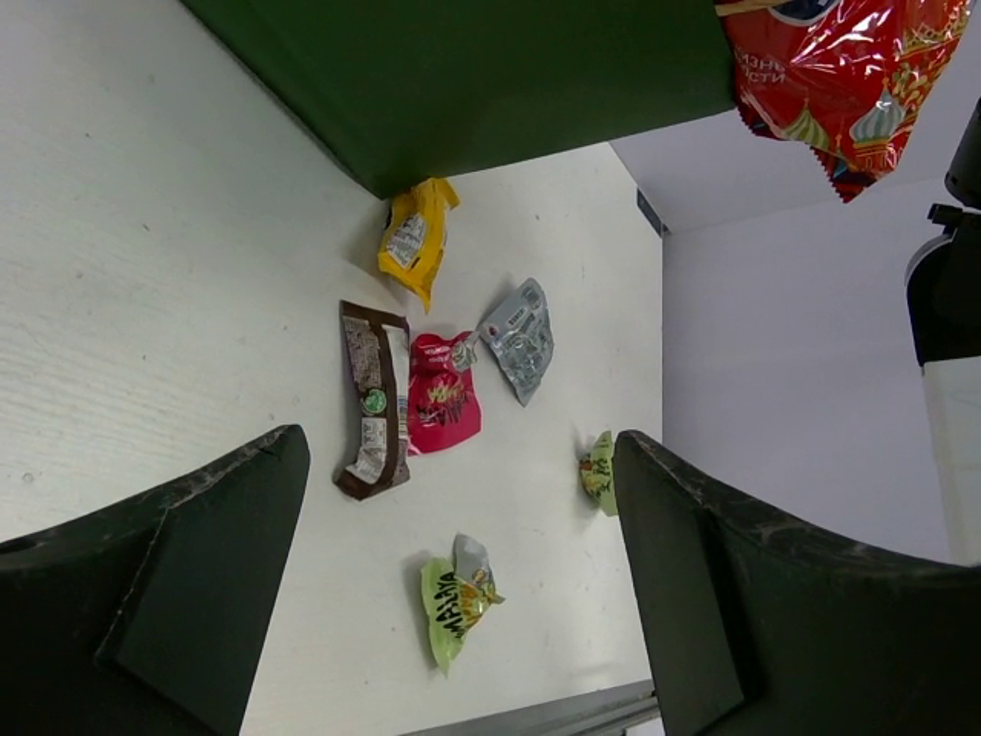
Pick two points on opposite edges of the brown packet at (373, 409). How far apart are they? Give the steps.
Actual size ~ 13.0 cm
Endpoints: (372, 494), (376, 310)
Apparent size = sqrt((376 - 372)**2 + (494 - 310)**2) = 184 px
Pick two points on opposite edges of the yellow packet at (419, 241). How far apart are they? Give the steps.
Actual size ~ 4.4 cm
Endpoints: (385, 231), (444, 248)
Apparent size = sqrt((444 - 385)**2 + (248 - 231)**2) = 61 px
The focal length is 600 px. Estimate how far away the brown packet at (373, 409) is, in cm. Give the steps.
Distance from the camera = focal length * actual size / apparent size = 600 * 13.0 / 184 = 42.4 cm
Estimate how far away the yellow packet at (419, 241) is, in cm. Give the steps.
Distance from the camera = focal length * actual size / apparent size = 600 * 4.4 / 61 = 43.3 cm
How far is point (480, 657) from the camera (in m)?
0.493
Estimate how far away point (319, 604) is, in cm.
37.0
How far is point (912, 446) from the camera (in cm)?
76.8
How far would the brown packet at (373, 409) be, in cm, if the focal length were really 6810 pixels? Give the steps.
Distance from the camera = focal length * actual size / apparent size = 6810 * 13.0 / 184 = 481.1 cm
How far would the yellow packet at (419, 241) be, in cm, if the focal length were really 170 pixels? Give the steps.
Distance from the camera = focal length * actual size / apparent size = 170 * 4.4 / 61 = 12.3 cm
